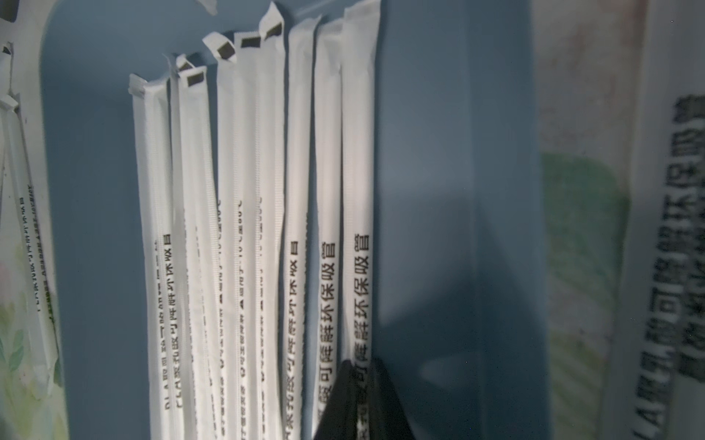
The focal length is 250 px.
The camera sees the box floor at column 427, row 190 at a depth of 3.4 inches.
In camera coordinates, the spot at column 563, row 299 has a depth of 3.0 inches.
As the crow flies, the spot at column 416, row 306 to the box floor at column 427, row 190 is 1.5 inches.
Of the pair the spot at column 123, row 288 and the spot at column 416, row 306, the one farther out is the spot at column 123, row 288.
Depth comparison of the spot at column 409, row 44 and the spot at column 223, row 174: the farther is the spot at column 223, row 174.
